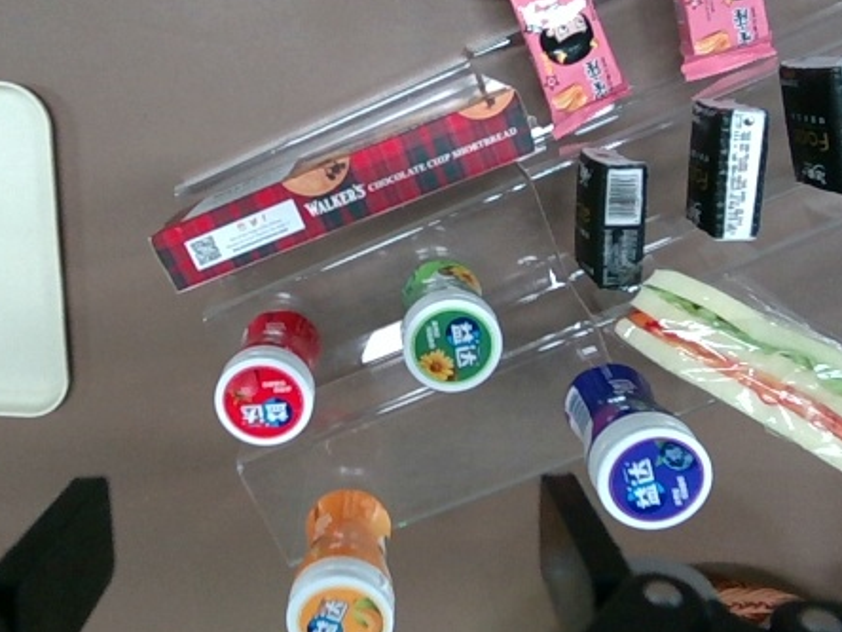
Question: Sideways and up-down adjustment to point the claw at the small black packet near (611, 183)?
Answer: Right: 13.7 cm and up: 4.7 cm.

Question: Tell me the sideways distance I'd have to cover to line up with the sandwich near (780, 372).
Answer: Right: 20.4 cm.

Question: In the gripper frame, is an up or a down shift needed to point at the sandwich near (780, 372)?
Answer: Down.

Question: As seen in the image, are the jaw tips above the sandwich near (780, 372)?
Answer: No.

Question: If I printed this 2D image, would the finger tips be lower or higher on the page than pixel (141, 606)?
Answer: Higher.

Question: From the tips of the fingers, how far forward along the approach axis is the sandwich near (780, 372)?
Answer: Roughly 19.5 cm.

